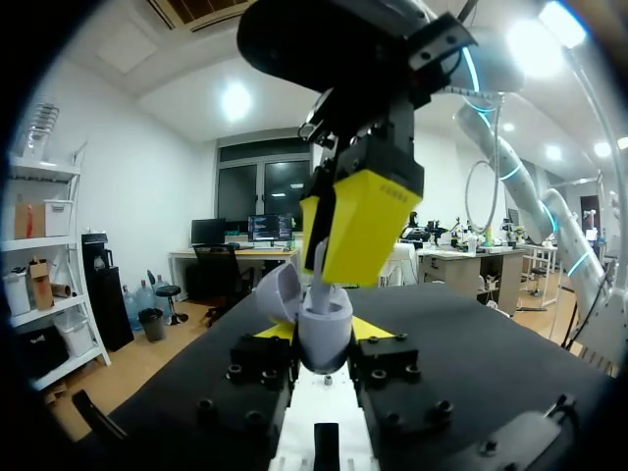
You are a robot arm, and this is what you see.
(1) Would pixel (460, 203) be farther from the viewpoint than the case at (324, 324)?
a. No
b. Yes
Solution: b
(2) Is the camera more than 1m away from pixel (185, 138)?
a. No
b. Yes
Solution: b
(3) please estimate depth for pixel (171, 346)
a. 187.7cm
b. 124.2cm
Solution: b
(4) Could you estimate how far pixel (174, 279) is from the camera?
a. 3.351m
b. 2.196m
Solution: b
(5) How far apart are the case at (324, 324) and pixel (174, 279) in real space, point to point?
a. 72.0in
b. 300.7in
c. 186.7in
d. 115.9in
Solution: d
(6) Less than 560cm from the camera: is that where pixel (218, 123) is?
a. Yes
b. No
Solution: a
